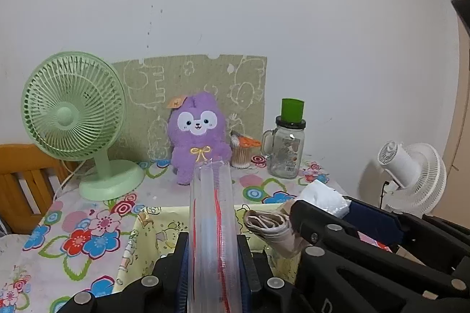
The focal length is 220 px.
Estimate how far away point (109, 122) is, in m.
0.360
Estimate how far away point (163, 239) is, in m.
0.296
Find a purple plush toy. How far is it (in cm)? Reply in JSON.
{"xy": [194, 126], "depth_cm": 48.3}
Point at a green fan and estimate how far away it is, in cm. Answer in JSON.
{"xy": [74, 98], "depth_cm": 30.1}
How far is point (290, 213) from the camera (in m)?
0.127
